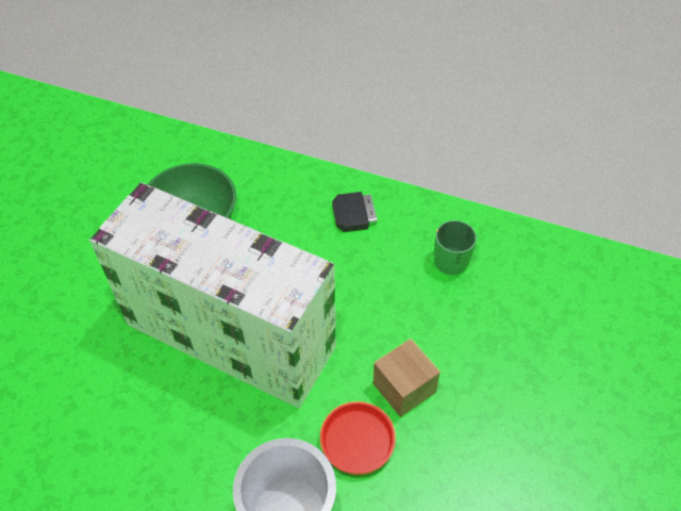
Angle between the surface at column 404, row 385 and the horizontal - 0°
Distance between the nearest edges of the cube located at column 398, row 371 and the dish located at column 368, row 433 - 1 cm
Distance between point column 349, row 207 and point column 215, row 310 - 21 cm
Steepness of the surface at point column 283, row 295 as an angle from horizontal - 0°
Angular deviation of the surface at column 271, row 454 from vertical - 3°
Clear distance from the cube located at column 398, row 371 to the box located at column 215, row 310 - 4 cm
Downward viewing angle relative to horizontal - 54°
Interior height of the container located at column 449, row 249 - 3 cm
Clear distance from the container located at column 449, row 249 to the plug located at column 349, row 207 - 6 cm
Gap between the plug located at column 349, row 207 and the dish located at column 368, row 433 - 17 cm
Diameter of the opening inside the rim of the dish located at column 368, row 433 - 5 cm
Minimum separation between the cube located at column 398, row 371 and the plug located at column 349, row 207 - 13 cm
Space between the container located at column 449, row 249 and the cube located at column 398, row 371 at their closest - 9 cm
